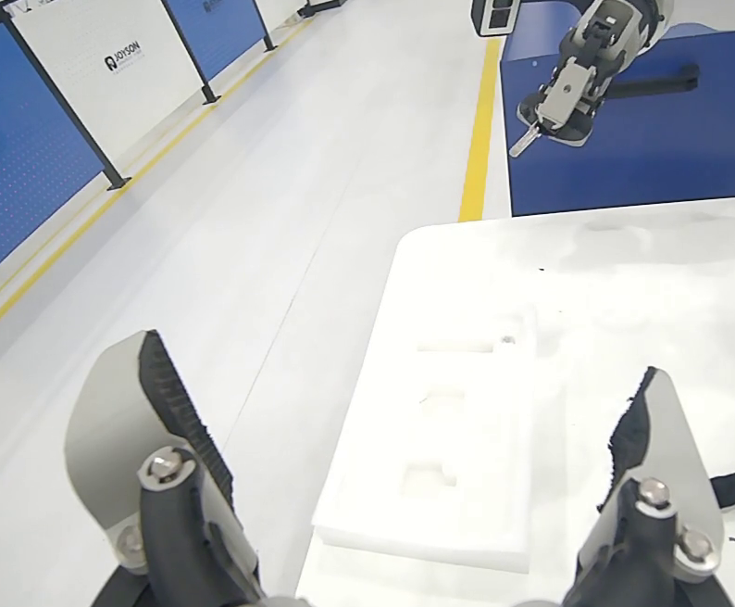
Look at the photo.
Query: How far into the scene is point (461, 181), counting from the camera?
Result: 2.1 m
Query: Depth to point (716, 213), please.
Result: 0.6 m
Query: What's the range from the camera to point (86, 60)?
Result: 3.2 m
Query: Give me the range from the camera to point (215, 377).
Result: 1.6 m
Query: Which of the two, point (200, 1) or point (142, 31), is further from the camera?
Result: point (200, 1)
Query: I want to know how far point (222, 144) is from the camera.
Result: 3.4 m
Query: dist point (461, 181) to point (222, 144)?
Result: 2.0 m
